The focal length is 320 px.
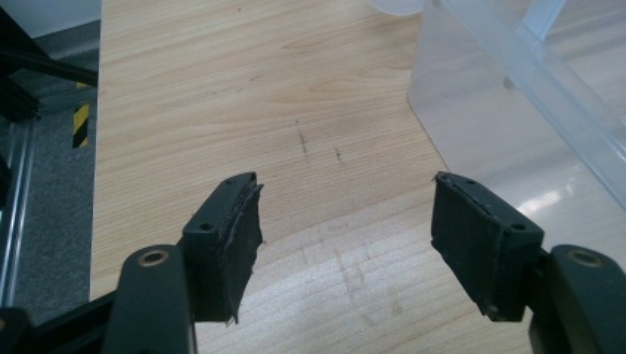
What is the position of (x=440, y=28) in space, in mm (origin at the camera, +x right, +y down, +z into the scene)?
(66, -77, 167)

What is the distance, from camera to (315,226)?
0.196 meters

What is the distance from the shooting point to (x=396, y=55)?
0.844 ft

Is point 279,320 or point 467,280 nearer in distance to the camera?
point 467,280

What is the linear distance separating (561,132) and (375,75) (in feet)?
0.524

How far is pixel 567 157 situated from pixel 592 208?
0.067ft

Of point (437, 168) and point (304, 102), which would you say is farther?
point (304, 102)

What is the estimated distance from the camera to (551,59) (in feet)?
0.355

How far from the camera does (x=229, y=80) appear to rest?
26.2 centimetres

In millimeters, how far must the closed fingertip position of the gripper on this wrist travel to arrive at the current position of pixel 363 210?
88

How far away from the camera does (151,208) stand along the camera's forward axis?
0.699ft

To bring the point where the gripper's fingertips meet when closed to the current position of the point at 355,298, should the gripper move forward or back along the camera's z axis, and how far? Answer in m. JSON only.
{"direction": "forward", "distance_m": 0.061}

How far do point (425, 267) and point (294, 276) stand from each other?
0.242ft

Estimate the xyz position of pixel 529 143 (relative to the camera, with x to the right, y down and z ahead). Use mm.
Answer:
(90, -14, 133)

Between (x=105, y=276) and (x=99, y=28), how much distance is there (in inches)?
55.74

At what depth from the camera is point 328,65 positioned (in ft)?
0.849

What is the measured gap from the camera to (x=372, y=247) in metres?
0.187

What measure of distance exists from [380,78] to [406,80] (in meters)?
0.020

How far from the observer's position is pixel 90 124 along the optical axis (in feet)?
3.504

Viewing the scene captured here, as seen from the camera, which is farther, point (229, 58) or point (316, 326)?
point (229, 58)

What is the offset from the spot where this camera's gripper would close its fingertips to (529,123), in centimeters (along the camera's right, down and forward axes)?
(7.8, -2.9, 1.6)

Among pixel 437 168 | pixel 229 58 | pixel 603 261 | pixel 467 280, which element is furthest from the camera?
pixel 229 58

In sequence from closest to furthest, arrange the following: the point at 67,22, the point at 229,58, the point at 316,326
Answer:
the point at 316,326 < the point at 229,58 < the point at 67,22

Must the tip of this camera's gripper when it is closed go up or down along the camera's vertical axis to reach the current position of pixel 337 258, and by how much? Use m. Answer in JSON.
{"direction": "down", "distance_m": 0.040}

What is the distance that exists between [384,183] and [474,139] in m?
0.059

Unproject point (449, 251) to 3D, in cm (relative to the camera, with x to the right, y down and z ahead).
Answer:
(3.9, 2.2, 9.3)

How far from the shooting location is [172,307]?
54 mm
